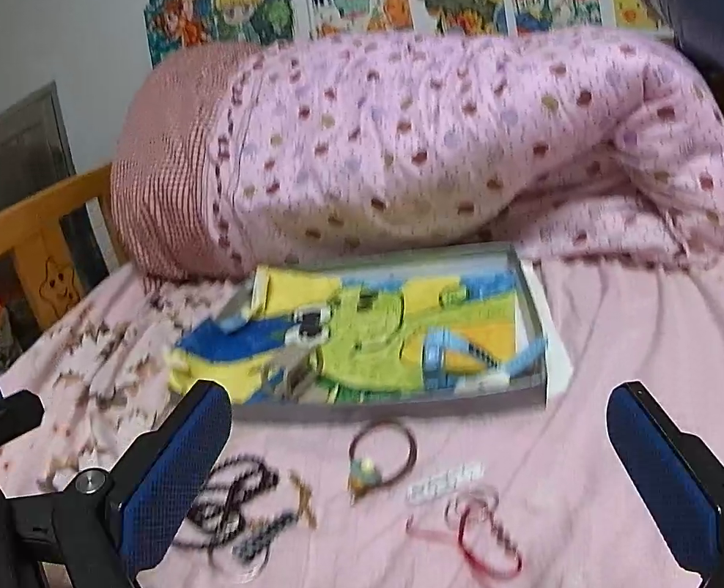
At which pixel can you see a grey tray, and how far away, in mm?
(536, 324), 389 mm

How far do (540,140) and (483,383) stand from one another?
271mm

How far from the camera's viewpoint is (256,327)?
541 mm

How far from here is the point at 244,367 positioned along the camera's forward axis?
47.6 centimetres

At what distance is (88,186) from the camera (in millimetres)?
713

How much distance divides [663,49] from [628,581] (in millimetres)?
552

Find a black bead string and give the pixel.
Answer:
(228, 501)

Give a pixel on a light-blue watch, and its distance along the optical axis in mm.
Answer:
(437, 359), 350 mm

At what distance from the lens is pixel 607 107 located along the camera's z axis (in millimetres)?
397

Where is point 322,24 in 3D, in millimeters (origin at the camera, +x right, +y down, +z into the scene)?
(-129, -730, 1074)

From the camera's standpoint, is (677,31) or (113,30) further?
(113,30)

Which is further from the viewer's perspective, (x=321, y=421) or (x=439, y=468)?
(x=321, y=421)

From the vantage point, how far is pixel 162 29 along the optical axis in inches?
43.93

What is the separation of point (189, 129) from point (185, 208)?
12.6 cm

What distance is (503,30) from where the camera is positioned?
101.6cm

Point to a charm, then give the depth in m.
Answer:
[382, 452], 0.334 m

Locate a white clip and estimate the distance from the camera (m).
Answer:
[445, 482], 0.295 m

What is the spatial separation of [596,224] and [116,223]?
2.346 feet

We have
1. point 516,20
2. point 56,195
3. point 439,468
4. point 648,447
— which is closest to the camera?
point 648,447

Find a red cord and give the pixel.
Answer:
[478,537]

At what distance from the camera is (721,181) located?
14.52 inches

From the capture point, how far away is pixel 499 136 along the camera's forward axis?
43.9 cm

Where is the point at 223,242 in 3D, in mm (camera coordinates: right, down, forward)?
(-192, -67, 599)
